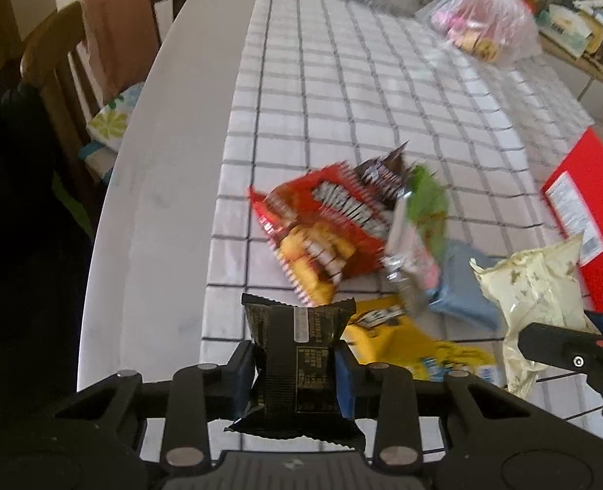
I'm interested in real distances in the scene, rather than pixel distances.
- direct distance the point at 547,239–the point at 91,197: 76.3 cm.
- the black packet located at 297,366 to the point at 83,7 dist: 68.2 cm.
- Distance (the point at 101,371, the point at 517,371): 24.6 cm.
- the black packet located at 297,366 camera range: 13.1 cm.
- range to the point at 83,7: 45.2 cm.
